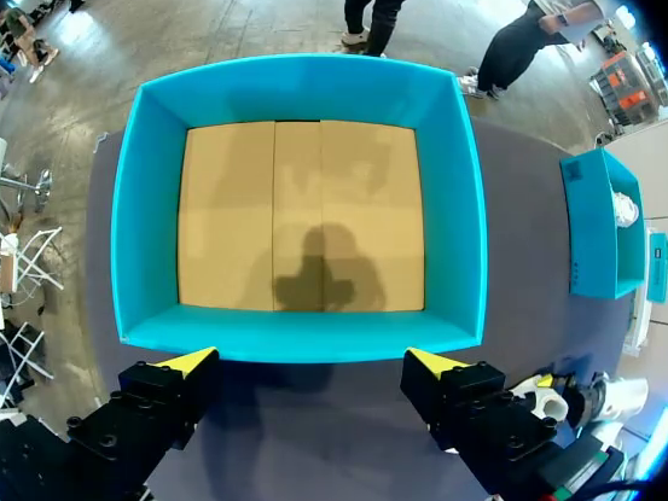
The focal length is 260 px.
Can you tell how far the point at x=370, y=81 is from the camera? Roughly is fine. about 249 mm
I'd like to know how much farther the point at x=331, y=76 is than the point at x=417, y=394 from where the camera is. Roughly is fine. about 151 mm
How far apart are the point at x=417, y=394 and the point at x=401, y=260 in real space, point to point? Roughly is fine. about 267 mm
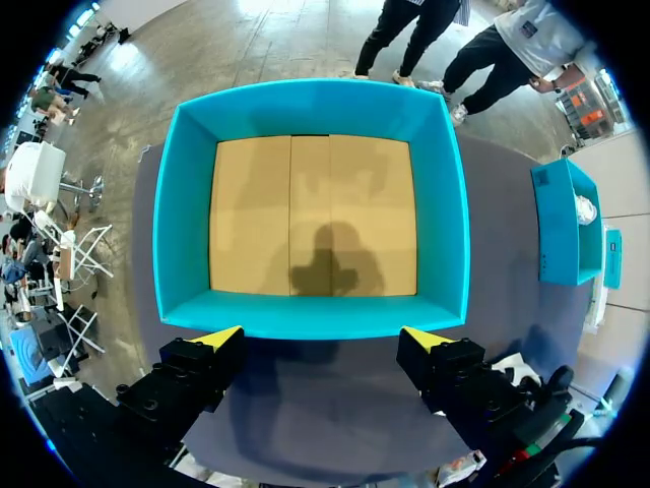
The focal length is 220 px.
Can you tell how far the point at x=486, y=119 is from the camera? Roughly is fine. about 1106 mm
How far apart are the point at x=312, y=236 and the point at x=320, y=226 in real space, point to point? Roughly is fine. about 21 mm
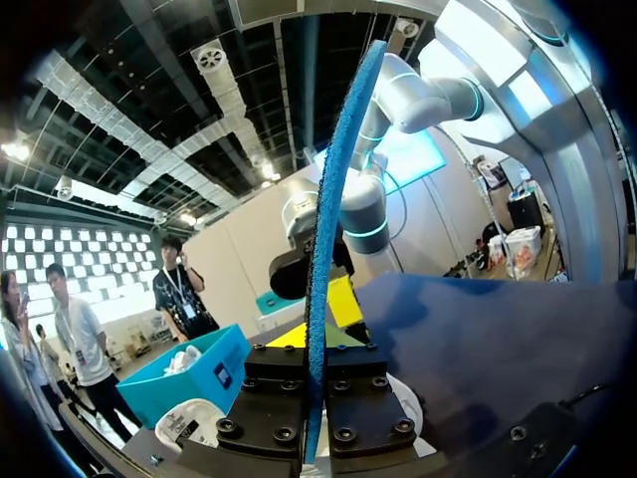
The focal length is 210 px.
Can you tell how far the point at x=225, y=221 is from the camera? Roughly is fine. about 2317 mm
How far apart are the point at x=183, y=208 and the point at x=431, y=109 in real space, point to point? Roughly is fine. about 7661 mm
